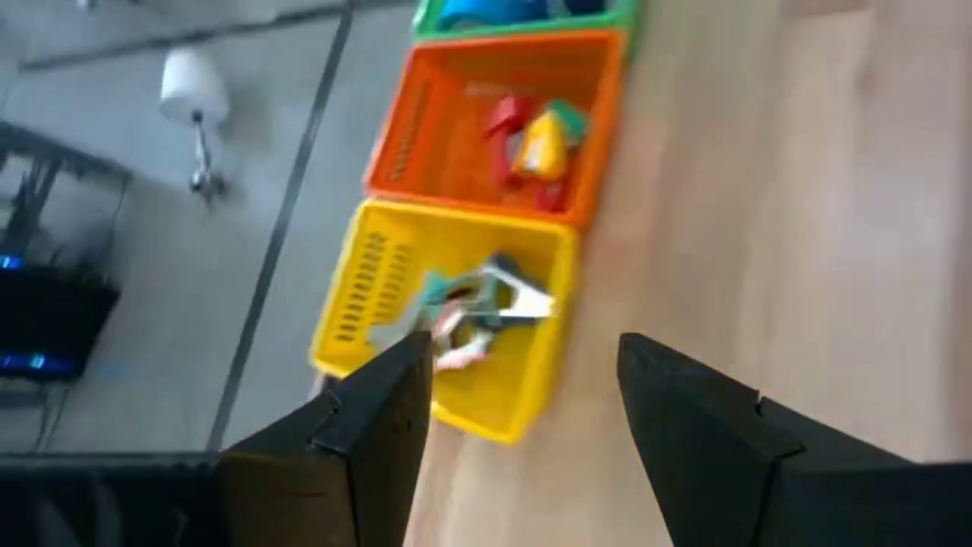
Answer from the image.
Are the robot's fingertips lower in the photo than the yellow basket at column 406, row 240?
Yes

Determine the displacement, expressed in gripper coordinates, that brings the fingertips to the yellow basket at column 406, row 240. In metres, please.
0.069 m left, 0.037 m down and 0.234 m forward

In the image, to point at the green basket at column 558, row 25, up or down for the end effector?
Up

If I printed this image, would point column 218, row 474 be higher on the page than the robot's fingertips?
No

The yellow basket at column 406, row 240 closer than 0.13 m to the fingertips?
No

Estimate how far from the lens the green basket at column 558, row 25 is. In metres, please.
0.287 m

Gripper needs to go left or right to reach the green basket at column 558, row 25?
Right

